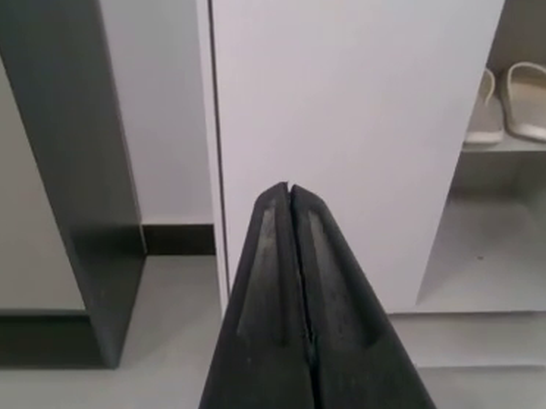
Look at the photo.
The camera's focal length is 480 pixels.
- At what distance from the camera does the point at (179, 365) appear in centimetres?
- approx. 58.1 centimeters
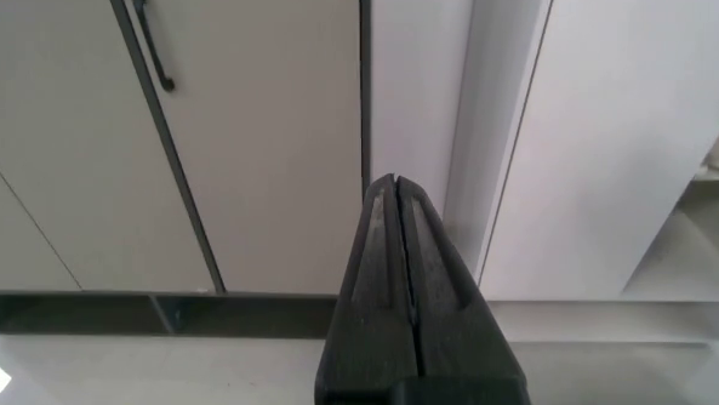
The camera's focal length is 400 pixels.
- At what distance from the camera does the point at (183, 245) appear in centimetres?
- approx. 49.4 centimeters
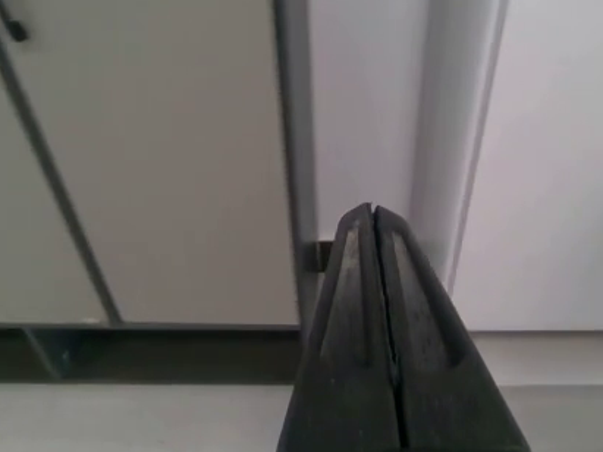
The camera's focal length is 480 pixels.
- At what distance from the camera does the point at (82, 153) appear in centimetres?
- approx. 40.5 centimeters
